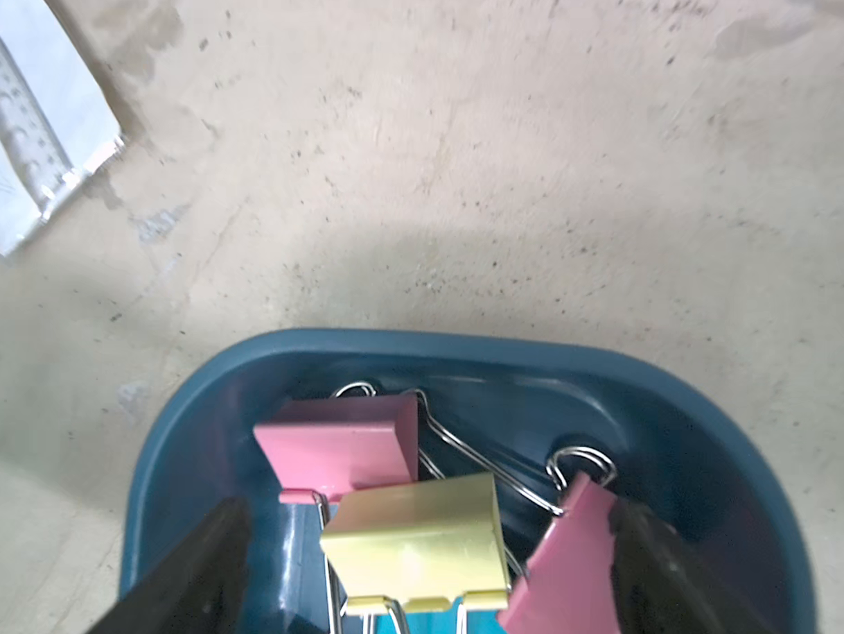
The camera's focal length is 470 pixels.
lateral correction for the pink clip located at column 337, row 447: left
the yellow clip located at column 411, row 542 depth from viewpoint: 138 millimetres
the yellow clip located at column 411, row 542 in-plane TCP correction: left: 6 millimetres; down: 42 millimetres
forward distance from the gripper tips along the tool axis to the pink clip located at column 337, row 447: 48 millimetres
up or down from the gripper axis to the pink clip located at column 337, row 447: down
